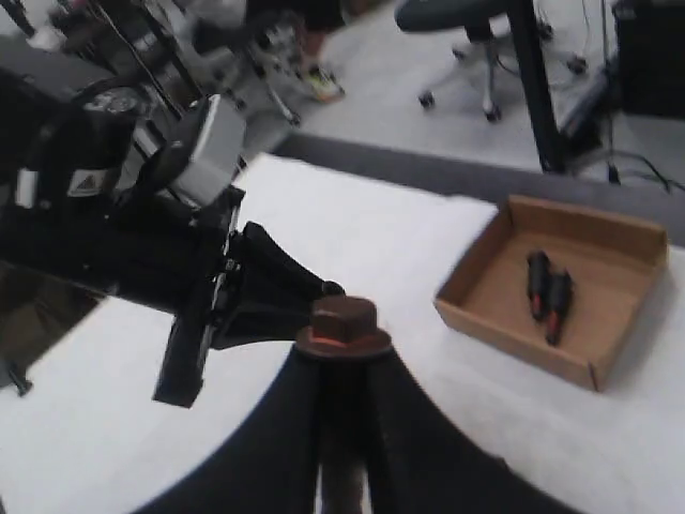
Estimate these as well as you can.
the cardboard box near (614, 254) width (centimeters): 16.6
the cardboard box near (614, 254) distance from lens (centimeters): 51.5
